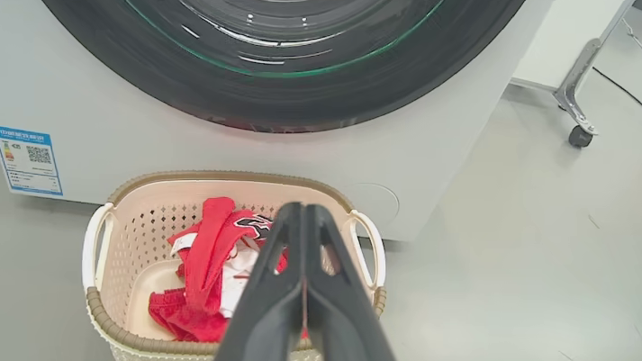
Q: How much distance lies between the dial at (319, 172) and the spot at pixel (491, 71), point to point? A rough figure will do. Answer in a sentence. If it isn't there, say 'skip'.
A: skip
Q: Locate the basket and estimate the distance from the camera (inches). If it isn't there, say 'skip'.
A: (131, 356), 14in
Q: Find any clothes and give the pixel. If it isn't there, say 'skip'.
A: (204, 251)
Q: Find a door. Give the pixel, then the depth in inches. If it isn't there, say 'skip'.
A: (501, 8), 16in
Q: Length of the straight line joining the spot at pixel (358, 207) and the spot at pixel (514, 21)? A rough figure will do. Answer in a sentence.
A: It's about 12in.
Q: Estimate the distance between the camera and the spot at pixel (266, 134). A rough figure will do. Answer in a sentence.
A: The camera is 20in from the spot at pixel (266, 134).
